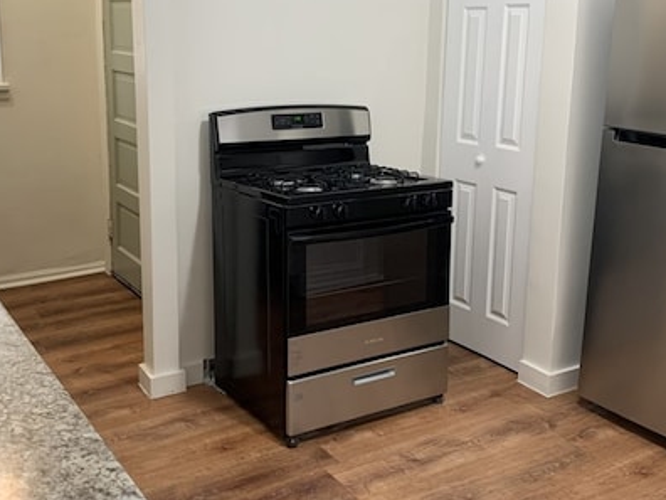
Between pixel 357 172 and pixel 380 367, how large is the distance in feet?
2.54

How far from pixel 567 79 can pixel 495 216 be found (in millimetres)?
687

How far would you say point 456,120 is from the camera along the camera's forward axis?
3.58 metres

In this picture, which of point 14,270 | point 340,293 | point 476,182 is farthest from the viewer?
point 14,270

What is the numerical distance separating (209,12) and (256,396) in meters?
1.45

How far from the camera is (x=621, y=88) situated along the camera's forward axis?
2833 mm

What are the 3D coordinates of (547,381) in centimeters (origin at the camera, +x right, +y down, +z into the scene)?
(85, 52, 329)

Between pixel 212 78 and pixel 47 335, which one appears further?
pixel 47 335

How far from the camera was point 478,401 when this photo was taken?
10.7ft

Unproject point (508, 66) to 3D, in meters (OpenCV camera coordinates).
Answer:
(0.72, -0.75, 3.29)

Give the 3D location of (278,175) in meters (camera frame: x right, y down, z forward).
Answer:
(-0.21, -0.29, 3.12)

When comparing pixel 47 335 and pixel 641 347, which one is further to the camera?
pixel 47 335

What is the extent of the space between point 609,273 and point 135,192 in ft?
8.00

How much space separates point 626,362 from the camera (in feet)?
9.79

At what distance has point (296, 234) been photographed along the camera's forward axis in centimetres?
270

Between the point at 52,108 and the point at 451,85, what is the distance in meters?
2.22

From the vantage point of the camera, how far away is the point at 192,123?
308 cm

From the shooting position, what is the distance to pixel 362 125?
3.40 metres

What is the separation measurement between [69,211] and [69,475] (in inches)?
149

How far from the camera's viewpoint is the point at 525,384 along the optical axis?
3396 mm

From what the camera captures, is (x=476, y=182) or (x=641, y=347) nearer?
(x=641, y=347)

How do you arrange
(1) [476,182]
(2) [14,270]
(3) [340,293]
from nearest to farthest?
1. (3) [340,293]
2. (1) [476,182]
3. (2) [14,270]

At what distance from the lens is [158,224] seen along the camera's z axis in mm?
3076
